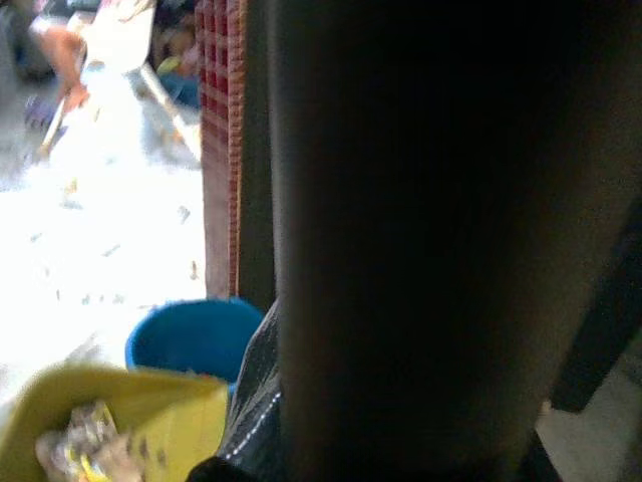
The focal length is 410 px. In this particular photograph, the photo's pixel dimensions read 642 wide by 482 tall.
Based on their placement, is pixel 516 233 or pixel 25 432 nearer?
pixel 516 233

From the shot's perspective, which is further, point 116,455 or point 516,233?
point 116,455

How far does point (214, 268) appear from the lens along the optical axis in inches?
41.80

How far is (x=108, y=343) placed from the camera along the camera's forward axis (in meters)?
1.073

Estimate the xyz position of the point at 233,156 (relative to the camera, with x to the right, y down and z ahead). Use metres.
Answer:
(-0.178, -0.160, 0.835)

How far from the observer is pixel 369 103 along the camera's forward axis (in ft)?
0.175

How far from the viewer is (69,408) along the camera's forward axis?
524 mm

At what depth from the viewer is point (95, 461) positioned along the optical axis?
1.622ft

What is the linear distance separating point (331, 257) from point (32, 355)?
48.37 inches

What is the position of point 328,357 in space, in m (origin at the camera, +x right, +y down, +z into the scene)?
(0.001, 0.021, 0.068)

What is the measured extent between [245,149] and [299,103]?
0.761m

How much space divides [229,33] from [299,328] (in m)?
0.773

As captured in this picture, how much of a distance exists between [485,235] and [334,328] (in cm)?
2.7

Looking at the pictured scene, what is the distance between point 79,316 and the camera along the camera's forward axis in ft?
3.758

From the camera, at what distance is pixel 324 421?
0.073 meters

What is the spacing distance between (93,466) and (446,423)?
1.869ft

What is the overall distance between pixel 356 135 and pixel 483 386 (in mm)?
45

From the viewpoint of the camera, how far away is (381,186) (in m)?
0.055

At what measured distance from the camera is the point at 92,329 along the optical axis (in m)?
1.108

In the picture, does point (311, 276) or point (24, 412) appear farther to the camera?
point (24, 412)

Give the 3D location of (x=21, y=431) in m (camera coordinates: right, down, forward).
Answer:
(-0.337, 0.223, 0.462)
